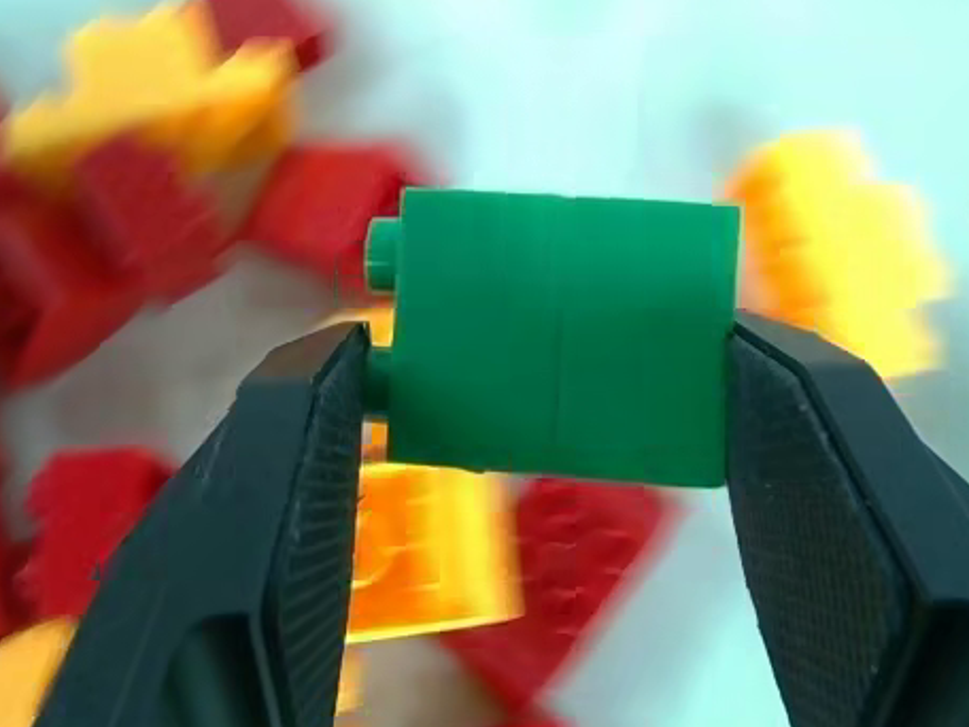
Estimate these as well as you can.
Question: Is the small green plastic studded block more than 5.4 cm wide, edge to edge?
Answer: no

